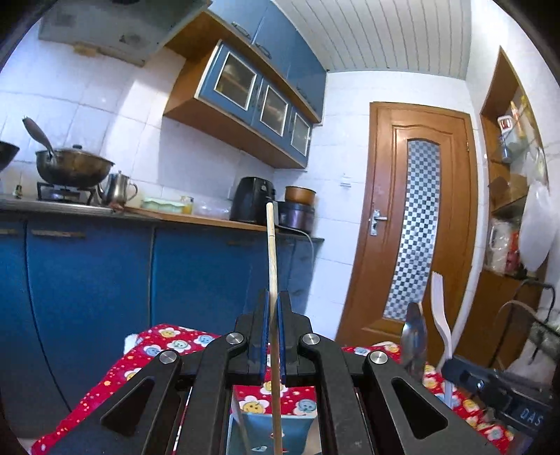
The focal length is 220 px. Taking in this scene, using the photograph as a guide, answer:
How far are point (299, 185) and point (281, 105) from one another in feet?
2.183

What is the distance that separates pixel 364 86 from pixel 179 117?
151.1 cm

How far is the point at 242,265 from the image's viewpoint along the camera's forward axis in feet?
2.960

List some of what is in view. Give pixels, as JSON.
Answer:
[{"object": "blue box", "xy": [294, 432]}, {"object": "wooden chopstick", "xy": [271, 251]}, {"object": "desk", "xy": [105, 382]}]

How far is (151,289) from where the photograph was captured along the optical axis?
555 mm

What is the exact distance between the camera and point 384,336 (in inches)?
50.23

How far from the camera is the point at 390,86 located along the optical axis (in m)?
1.280

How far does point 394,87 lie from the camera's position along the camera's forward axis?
1260 mm

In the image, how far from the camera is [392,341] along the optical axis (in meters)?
1.233

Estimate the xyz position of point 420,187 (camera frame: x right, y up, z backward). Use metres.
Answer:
(0.995, 0.357, -1.207)

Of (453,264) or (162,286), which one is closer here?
(162,286)

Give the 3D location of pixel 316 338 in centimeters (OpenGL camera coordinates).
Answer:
(1.7, -4.0, -7.9)

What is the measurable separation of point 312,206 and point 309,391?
1.356 metres

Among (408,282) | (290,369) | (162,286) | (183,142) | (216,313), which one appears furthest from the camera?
(408,282)

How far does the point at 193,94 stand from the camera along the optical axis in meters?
0.743

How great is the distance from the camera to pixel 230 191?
1433 mm

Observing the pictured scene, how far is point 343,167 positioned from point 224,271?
3.927 feet

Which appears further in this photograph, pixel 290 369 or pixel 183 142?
pixel 183 142
